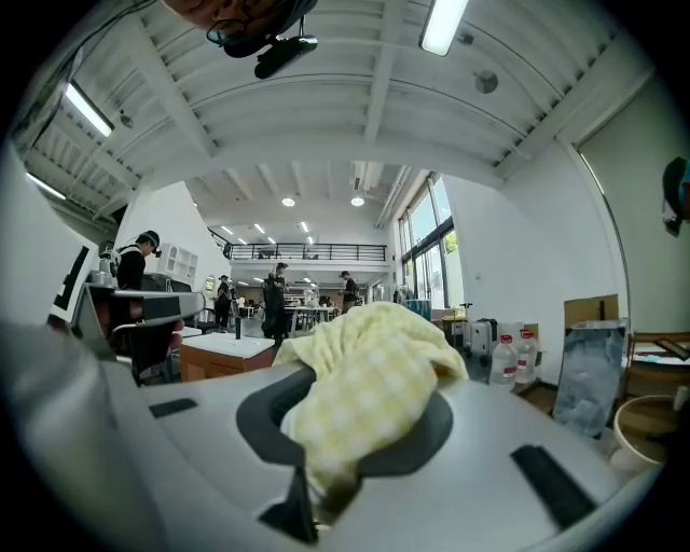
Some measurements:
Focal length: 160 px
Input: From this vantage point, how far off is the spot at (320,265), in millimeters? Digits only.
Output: 7470
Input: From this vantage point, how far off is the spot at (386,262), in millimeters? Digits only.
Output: 7573
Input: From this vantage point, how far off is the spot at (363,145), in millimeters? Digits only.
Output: 1511
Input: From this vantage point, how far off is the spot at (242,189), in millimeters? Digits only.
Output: 5665
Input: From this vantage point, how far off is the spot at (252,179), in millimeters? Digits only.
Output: 5486
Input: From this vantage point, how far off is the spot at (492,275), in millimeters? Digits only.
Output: 2043
